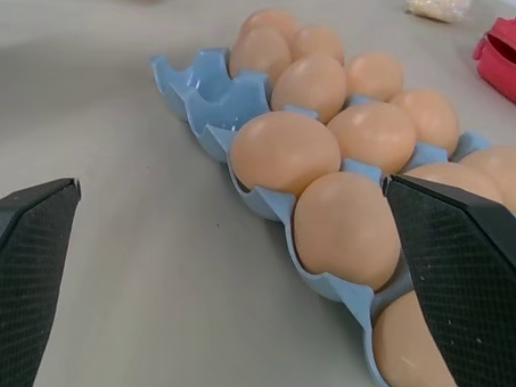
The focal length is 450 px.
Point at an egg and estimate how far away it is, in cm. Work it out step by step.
Pixel: (283, 149)
Edge pixels: (232, 144), (339, 160)
Size in the image = sqrt((339 - 232)^2 + (160 - 144)^2) = 108 px
Actual size ≈ 4.8 cm
Distance = focal length * actual size / size in the image = 450 * 4.8 / 108 = 20.0 cm
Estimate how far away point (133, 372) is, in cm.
15.1
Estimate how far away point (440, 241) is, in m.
0.080
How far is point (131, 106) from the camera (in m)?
0.284
